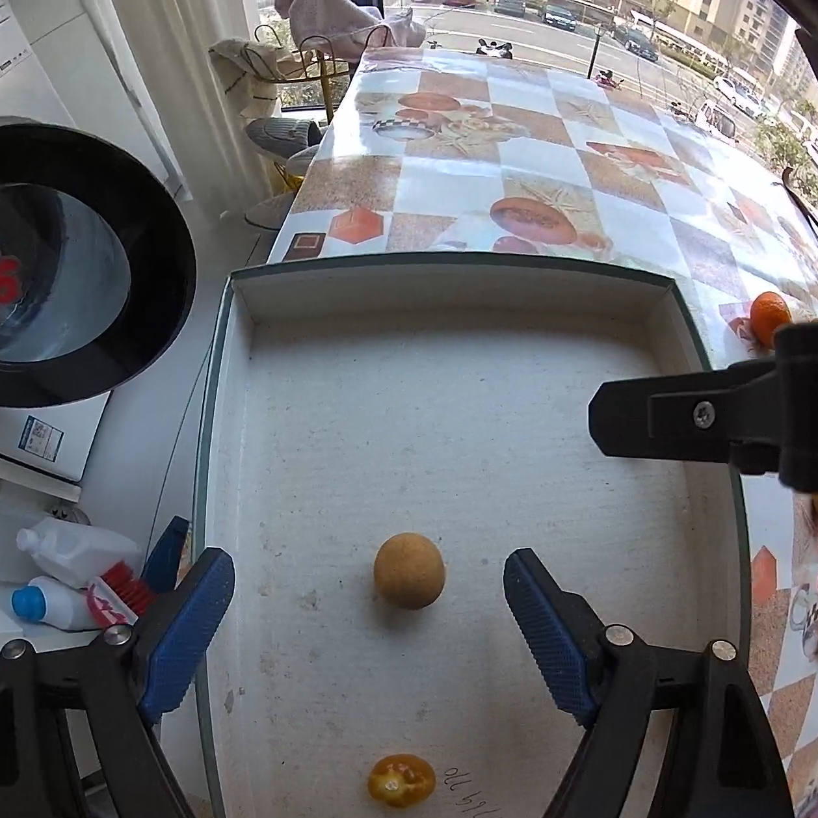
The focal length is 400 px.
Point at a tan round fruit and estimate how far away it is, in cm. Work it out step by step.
Location: (408, 579)
Edge pixels: (372, 571), (445, 571)
Apparent span = 445 - 372 = 73 px
Real span ≈ 2.4 cm
Depth = focal length × real span / apparent span = 400 × 2.4 / 73 = 13.2 cm
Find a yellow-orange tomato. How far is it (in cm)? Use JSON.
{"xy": [402, 781], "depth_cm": 10.1}
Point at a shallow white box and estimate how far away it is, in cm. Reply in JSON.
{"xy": [430, 293], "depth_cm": 16.5}
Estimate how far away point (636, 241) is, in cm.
18.8
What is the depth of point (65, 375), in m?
0.498
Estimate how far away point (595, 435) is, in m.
0.091
